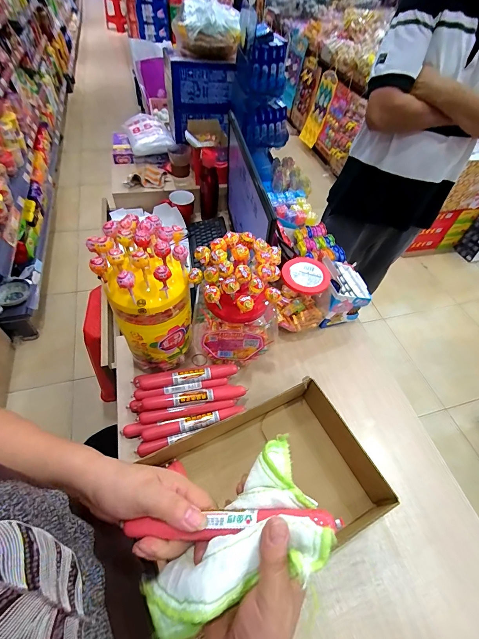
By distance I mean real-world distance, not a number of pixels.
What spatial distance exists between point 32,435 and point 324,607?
1.562 ft

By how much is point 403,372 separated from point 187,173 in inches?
60.96

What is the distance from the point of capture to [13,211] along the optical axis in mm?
1623

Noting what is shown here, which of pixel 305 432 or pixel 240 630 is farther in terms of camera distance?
pixel 305 432

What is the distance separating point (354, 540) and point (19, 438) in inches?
20.27

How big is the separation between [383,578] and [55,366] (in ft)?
5.150

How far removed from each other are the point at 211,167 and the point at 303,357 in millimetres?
726

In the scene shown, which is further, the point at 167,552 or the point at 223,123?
the point at 223,123

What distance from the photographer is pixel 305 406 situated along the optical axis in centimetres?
59.6

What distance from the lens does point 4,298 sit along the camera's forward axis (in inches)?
62.50

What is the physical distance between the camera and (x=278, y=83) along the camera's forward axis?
0.925 meters

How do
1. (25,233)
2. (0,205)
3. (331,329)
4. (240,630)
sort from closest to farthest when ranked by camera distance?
1. (240,630)
2. (331,329)
3. (0,205)
4. (25,233)

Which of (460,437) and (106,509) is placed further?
(460,437)

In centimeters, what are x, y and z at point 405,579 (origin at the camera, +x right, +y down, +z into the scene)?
(26.1, 40.7, 47.8)

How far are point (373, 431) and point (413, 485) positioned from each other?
11.0 cm

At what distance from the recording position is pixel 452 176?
1.029 meters

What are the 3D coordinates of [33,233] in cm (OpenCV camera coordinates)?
(-125.5, -52.5, 186.1)

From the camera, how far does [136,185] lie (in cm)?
110.6

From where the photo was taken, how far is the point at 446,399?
5.414 feet

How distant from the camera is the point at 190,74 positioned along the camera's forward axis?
104.6 cm

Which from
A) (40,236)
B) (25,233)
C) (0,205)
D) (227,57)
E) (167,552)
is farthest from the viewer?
(40,236)

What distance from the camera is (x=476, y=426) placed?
1566 millimetres

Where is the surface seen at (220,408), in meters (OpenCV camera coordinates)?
(-0.036, 0.171, 0.585)
